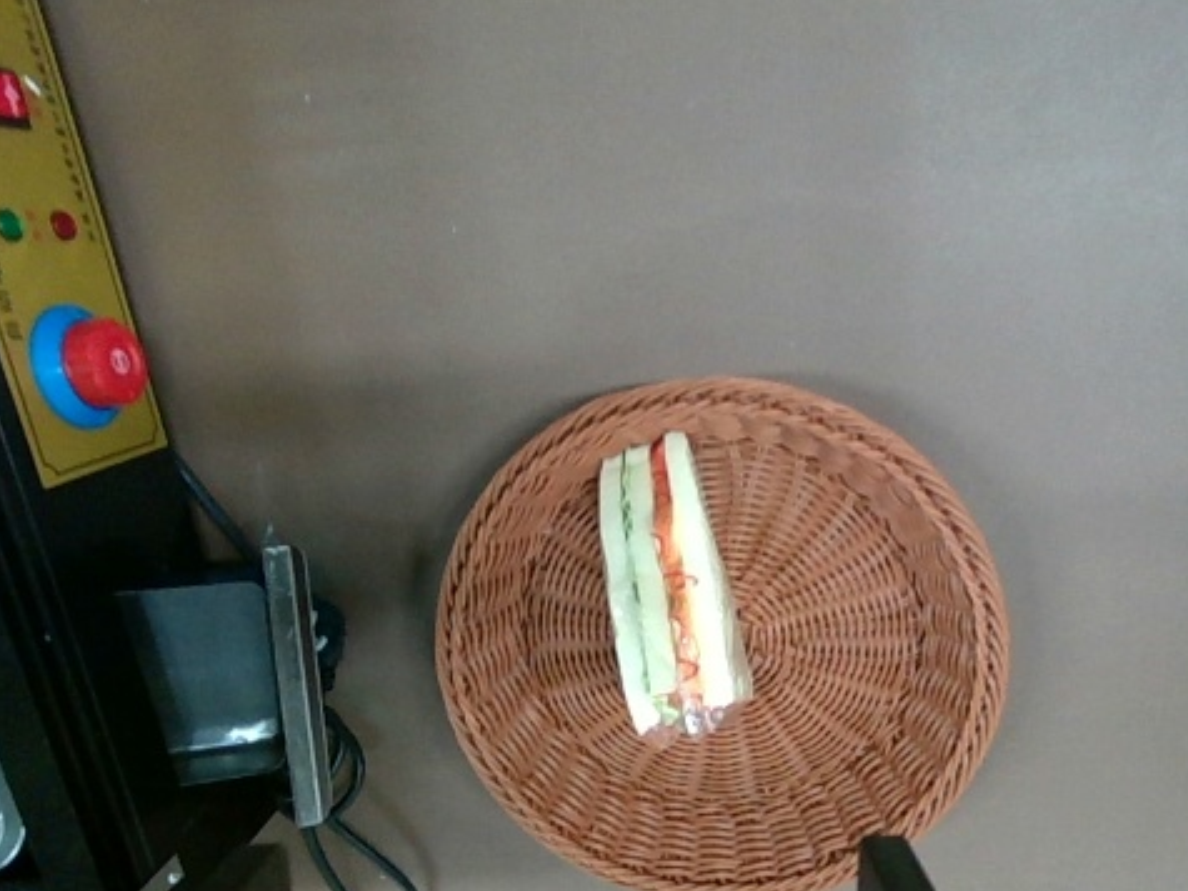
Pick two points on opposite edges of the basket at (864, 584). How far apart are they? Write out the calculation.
Real size ≈ 29.1 cm
Edges: (438, 640), (1006, 640)
Size in pixels = 1006 - 438 = 568 px
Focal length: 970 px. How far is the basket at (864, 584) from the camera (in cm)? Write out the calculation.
Distance from the camera = focal length · real size / size in pixels = 970 · 29.1 / 568 = 49.7 cm
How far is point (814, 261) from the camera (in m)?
0.489
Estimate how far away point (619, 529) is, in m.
0.474
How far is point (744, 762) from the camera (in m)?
0.559
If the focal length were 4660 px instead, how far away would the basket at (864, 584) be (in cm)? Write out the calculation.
Distance from the camera = focal length · real size / size in pixels = 4660 · 29.1 / 568 = 238.7 cm
